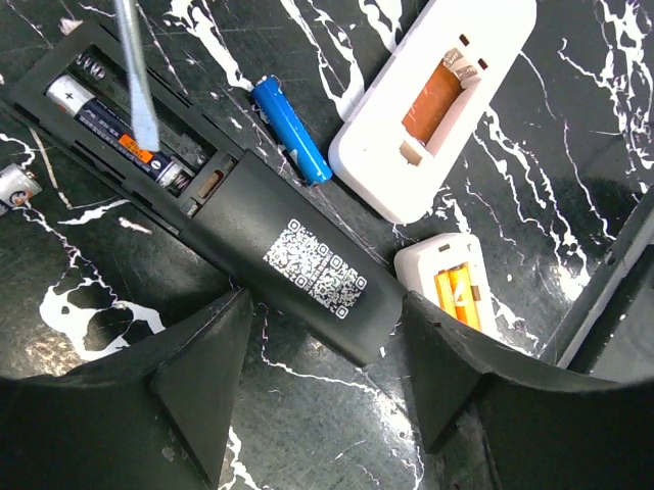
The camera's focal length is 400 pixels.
<question>In terms of width, is the printed code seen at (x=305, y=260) larger than 0.037 m?
1: Yes
2: No</question>
<answer>2</answer>
<question>On screen, must the printed code move down or up to reach the blue battery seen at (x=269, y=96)?
1: up
2: down</question>
<answer>1</answer>
